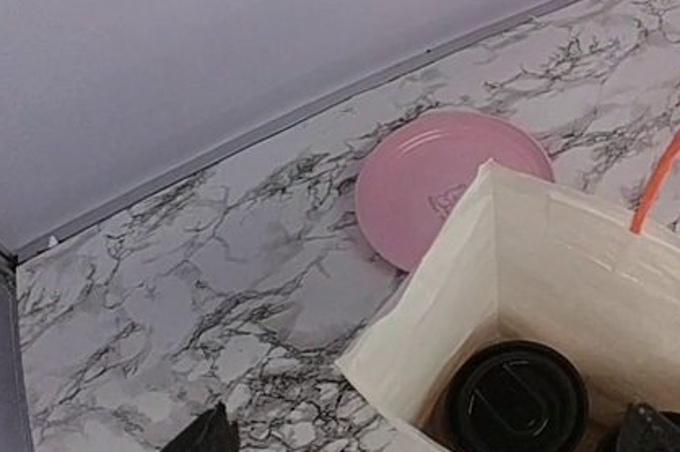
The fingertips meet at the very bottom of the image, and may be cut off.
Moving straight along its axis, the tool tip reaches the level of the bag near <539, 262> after 16.6 cm.
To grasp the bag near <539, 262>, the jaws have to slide right.
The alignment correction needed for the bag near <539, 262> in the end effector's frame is 5.9 cm to the right and 7.8 cm down.
